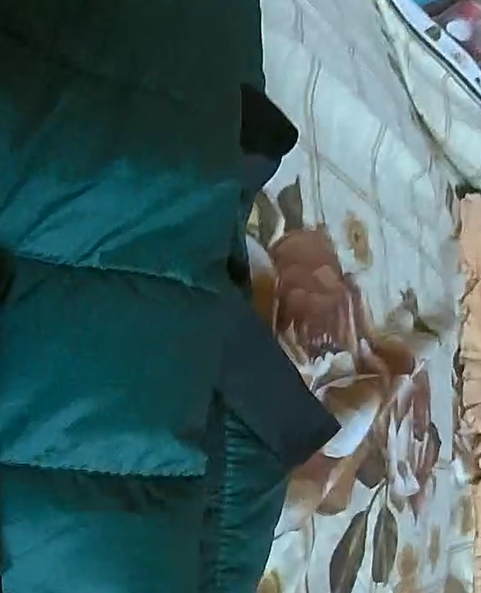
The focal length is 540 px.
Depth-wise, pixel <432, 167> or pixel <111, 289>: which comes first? pixel <111, 289>
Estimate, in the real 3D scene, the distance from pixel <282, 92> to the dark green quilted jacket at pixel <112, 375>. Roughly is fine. approx 28 cm
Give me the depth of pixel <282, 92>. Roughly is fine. Depth: 34 cm.
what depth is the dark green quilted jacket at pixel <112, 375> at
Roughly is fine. 11 cm, roughly.
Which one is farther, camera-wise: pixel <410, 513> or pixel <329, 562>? Pixel <410, 513> sits farther back.
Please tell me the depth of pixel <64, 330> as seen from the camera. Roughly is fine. I'd say 11 cm.
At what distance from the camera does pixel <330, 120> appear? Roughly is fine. It's about 39 cm away.
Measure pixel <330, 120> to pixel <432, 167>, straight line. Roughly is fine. Roughly 32 cm in a straight line.
